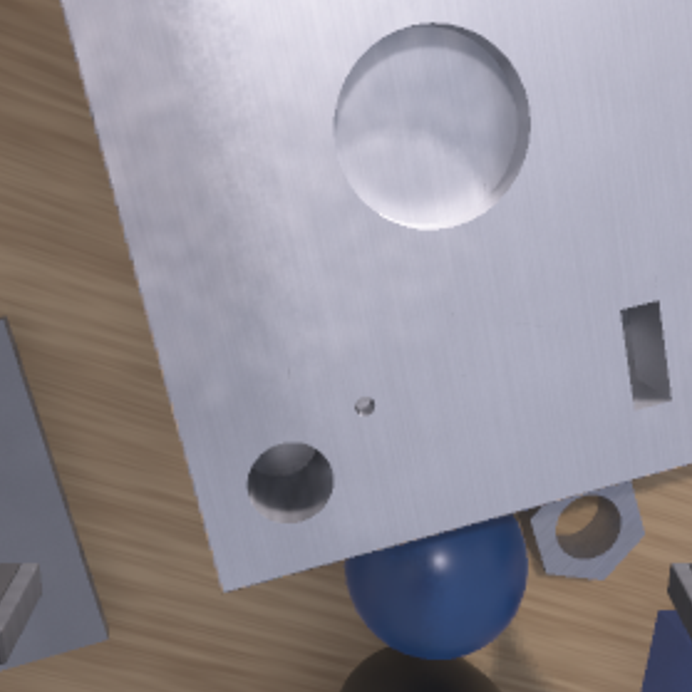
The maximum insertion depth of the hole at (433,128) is 8 mm.
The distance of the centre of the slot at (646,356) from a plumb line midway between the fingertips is 77 mm.
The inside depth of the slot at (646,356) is 18 mm.
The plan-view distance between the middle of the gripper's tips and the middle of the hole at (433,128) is 59 mm.
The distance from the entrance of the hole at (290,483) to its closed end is 27 mm.
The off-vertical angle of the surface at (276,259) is 90 deg.
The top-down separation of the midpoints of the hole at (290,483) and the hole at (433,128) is 78 mm.
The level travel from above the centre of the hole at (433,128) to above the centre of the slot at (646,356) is 69 mm.
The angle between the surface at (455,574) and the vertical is 69 deg.
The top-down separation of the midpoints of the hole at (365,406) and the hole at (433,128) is 58 mm.
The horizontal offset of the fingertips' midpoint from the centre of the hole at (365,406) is 16 mm.
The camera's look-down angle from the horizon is 73 deg.
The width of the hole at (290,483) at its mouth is 18 mm.
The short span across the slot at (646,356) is 9 mm.
